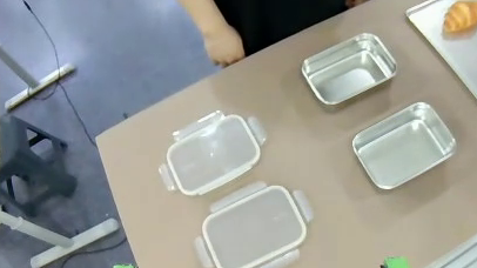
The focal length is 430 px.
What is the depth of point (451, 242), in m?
0.749
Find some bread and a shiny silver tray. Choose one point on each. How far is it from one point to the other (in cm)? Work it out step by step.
Bread: pixel (464, 15), depth ≈ 89.2 cm
Shiny silver tray: pixel (357, 65), depth ≈ 93.1 cm
Offset in the image plane ≈ 29.1 cm
Depth offset = 93.1 - 89.2 = 3.9 cm
Total distance = √(offset in the image plane² + depth offset²) = √(29.1² + 3.9²) = 29.4 cm
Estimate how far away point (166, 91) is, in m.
2.074
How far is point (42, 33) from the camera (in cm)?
242.3
